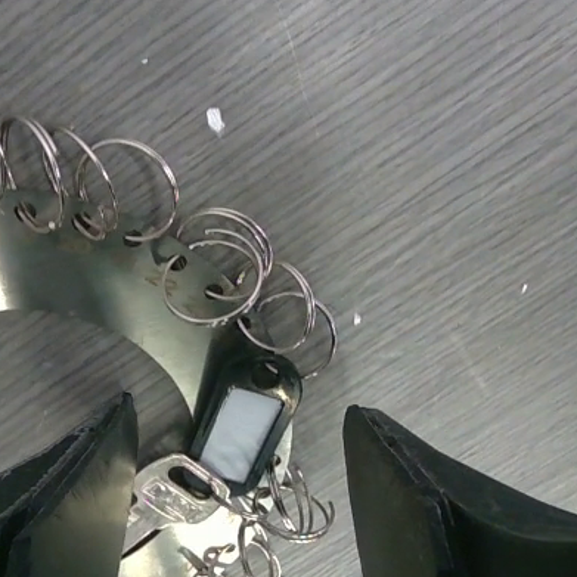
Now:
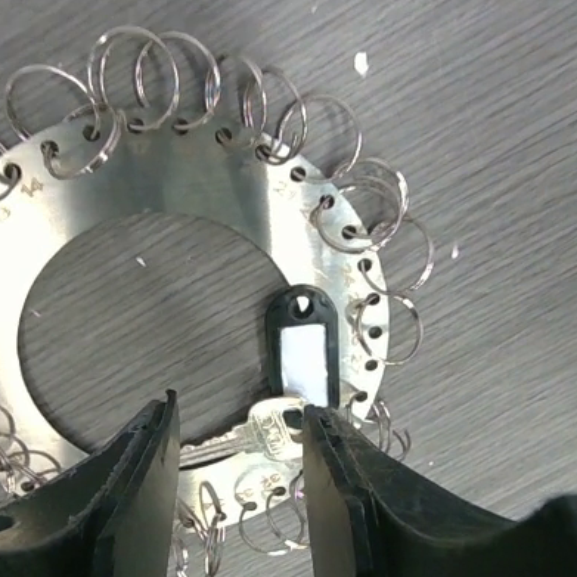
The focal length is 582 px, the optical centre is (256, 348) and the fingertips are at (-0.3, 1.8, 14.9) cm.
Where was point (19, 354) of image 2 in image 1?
out of view
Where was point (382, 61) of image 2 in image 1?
[241, 115]
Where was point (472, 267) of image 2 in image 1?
[379, 332]
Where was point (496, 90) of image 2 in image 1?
[384, 136]
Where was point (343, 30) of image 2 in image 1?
[186, 82]
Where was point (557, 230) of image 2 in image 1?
[471, 282]
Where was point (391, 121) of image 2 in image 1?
[262, 184]
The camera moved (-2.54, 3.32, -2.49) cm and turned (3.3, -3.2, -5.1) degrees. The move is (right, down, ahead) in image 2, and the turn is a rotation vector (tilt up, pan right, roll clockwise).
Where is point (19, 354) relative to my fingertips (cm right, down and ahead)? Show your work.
Match in image 1: out of view, so can't triangulate
Estimated depth ≈ 17.3 cm
Right of the camera = (x − centre x) × depth / focal length = (19 − 256) × 17.3 / 582 = -7.0 cm
Down from the camera = (y − centre y) × depth / focal length = (354 − 348) × 17.3 / 582 = 0.2 cm
Offset = (right, down, depth) − fingertips = (-7.0, 0.2, 17.3) − (-0.3, 1.8, 14.9) = (-6.7, -1.6, 2.4) cm
Between the fingers? no
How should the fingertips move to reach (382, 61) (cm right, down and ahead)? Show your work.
Match in image 1: (241, 115)
Lens distortion: small
Corrected for the turn = (241, 115) rotated by (-3.3, 3.2, 5.1) degrees = (292, 154)
Shift in y = 154 − 61 = 93 px
Pixels from centre = 154 − 348 = -194 px
Depth = (focal length × move down − pixels from centre × move ahead) / shift = (582 × 3.32 − (-194) × (-2.49)) / 93 = (1932.24 − 483.06) / 93 = 1449.18 / 93 = 15.6 cm
Right of the camera = (x − centre x) × depth / focal length = (382 − 256) × 15.6 / 582 = 3.4 cm
Down from the camera = (y − centre y) × depth / focal length = (61 − 348) × 15.6 / 582 = -7.7 cm
Offset = (right, down, depth) − fingertips = (3.4, -7.7, 15.6) − (-0.3, 1.8, 14.9) = (3.7, -9.5, 0.7) cm
Between the fingers? no
